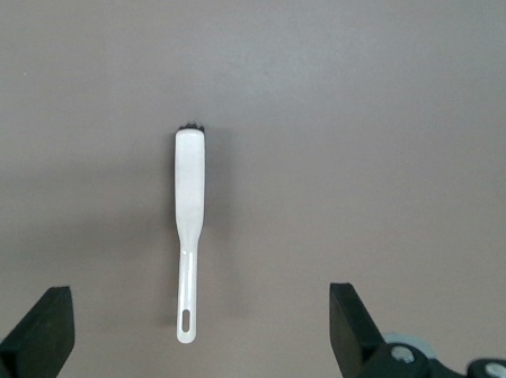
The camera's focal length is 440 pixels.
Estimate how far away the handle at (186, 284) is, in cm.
56.6
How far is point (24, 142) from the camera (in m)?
0.611
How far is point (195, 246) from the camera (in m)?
0.592
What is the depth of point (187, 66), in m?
0.611
